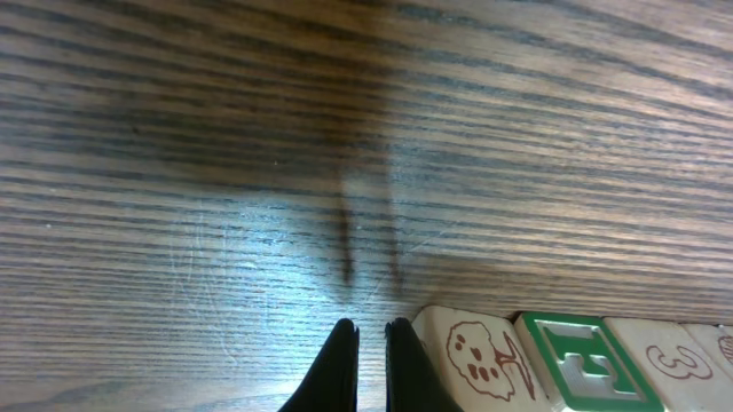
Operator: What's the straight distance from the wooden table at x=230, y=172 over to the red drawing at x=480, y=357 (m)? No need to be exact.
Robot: 0.08m
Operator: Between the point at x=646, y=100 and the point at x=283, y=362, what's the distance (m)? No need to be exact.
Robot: 0.12m
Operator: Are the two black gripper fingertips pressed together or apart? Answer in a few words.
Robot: Slightly apart
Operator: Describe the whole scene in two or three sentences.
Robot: A camera looks down on a dark wooden surface with a strong grain and a few light scratches. A row of pale blocks runs along the lower right, some with reddish-brown line drawings and one with a green border and a green shape. Two black gripper fingertips come in from the bottom edge, and shadows fall across the wood.
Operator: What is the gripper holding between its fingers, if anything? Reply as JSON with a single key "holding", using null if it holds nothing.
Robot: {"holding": null}
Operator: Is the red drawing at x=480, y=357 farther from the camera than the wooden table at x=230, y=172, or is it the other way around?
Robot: the red drawing
